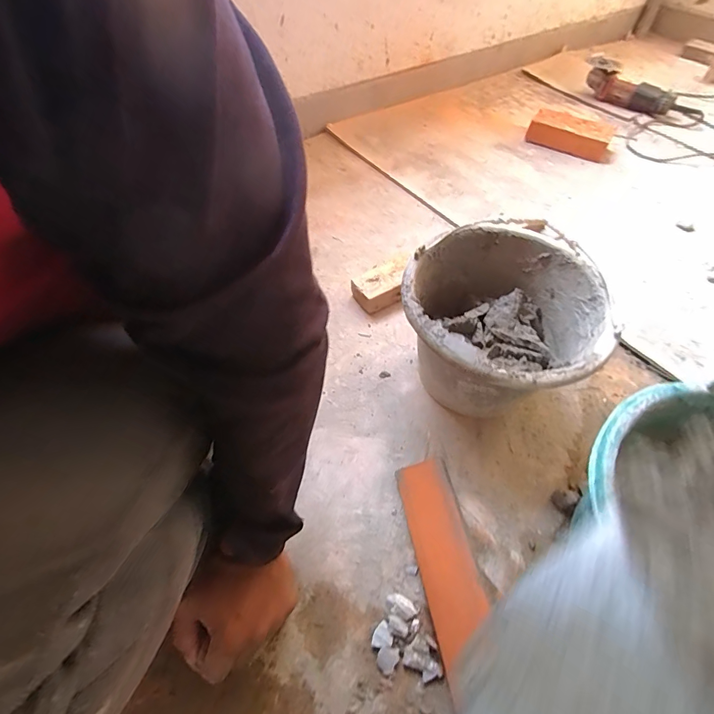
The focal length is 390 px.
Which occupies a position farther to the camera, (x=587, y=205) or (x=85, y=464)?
(x=587, y=205)

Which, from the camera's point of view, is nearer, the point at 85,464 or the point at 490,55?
the point at 85,464

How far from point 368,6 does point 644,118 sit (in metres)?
0.830

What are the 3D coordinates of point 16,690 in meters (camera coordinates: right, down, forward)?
(-0.099, 0.097, 0.114)

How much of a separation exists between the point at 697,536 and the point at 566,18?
5.734 feet

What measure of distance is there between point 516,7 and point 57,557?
156.2cm

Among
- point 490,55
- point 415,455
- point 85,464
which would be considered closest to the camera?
point 85,464

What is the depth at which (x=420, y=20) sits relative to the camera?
0.980 meters

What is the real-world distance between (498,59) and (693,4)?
2.775 feet

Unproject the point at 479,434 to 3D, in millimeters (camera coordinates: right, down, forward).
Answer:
(167, 106, 532)

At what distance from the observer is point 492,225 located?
1.724 feet

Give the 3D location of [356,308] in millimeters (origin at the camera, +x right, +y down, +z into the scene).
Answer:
(0, -81, 658)

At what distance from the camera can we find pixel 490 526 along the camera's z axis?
0.466 metres

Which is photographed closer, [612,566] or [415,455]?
[612,566]

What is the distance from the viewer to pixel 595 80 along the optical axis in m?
1.145

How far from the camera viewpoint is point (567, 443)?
52.5 centimetres

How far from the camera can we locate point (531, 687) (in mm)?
141

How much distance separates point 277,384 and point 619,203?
37.79 inches

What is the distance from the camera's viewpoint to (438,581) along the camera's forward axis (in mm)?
416

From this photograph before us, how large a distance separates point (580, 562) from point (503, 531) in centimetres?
34.1

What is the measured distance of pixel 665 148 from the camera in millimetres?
1032

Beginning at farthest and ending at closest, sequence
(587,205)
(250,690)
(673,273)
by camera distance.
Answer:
1. (587,205)
2. (673,273)
3. (250,690)

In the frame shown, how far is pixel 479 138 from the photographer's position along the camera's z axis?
100.9cm
